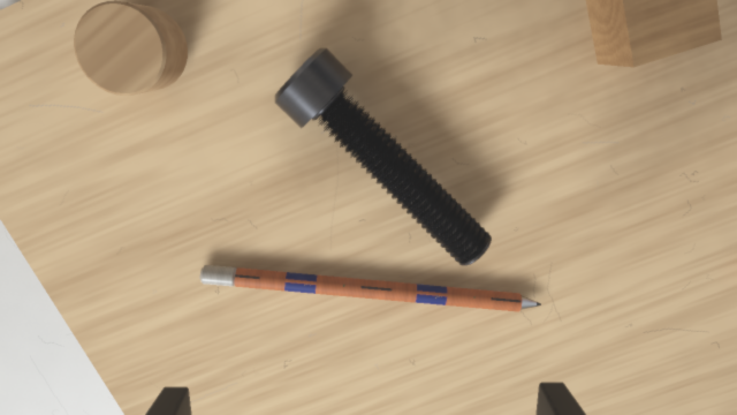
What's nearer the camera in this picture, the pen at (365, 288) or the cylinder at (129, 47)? The cylinder
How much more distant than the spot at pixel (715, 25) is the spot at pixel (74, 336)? About 2.3 inches
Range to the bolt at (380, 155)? About 7.1 inches
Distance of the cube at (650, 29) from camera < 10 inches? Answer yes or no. Yes
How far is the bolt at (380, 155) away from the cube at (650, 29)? About 3.5 inches
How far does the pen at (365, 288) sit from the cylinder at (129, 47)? About 4.5 inches
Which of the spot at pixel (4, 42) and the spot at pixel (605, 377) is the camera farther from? The spot at pixel (605, 377)
